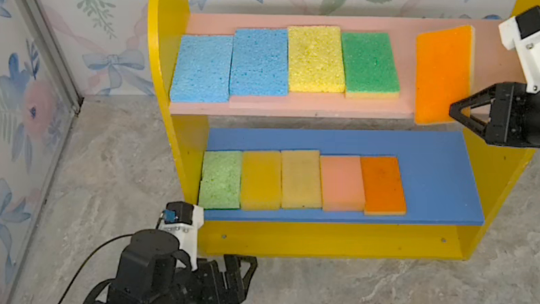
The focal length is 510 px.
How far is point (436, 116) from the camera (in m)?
0.623
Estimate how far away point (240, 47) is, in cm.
70.7
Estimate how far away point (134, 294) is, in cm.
56.6
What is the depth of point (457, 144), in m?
0.962
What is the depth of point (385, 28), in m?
0.756
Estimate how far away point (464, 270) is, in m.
0.956
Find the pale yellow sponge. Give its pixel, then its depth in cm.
(300, 169), 89.8 cm
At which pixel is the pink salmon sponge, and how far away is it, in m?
(343, 183), 0.870 m
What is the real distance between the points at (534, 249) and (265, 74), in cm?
66.1
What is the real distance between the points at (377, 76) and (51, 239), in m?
0.720
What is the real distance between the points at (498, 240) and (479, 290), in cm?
12.1
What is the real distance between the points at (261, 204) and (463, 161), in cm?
38.3
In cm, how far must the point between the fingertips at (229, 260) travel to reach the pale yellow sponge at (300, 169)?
21.3
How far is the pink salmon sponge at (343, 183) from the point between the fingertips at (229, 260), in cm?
23.6
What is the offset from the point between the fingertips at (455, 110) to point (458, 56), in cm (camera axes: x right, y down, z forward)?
0.2, -6.5, -0.3
